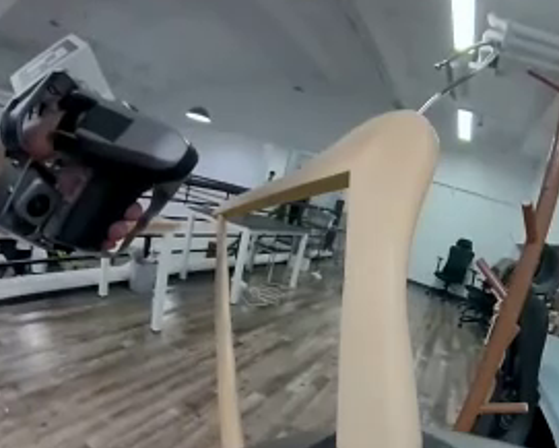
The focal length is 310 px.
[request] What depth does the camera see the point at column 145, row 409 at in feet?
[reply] Roughly 4.5 feet.
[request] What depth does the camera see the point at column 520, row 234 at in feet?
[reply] Roughly 14.8 feet.
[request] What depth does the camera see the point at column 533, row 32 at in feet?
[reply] Roughly 5.4 feet.
